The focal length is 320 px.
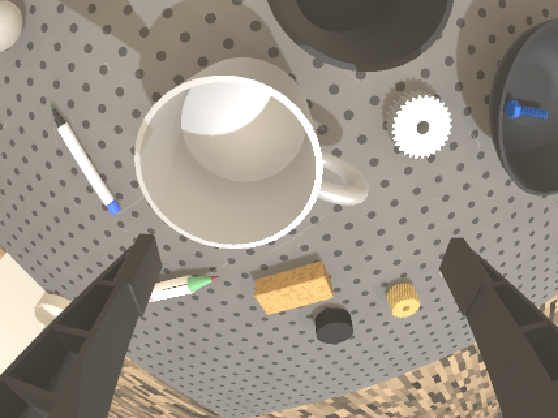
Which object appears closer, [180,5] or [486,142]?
[180,5]

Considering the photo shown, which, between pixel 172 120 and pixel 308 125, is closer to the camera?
pixel 308 125

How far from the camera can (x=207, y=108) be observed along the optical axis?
0.205m

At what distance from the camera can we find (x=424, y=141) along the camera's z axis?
202mm

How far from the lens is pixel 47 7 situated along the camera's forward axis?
0.529 ft

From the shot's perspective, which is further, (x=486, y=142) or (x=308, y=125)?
(x=486, y=142)

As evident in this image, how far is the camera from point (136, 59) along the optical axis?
18.9cm

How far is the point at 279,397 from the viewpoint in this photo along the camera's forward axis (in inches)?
17.02

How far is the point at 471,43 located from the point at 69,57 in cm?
28.8

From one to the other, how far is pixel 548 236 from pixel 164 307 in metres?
0.425

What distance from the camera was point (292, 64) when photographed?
19.3 centimetres

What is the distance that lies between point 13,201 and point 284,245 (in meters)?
0.277

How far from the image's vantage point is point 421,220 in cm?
25.6

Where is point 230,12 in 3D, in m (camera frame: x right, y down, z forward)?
(-0.031, -0.122, 0.174)

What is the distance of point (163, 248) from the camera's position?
0.275 meters

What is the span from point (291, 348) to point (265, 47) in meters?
0.314

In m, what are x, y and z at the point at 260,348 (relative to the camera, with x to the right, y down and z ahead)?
(-0.022, 0.163, 0.355)
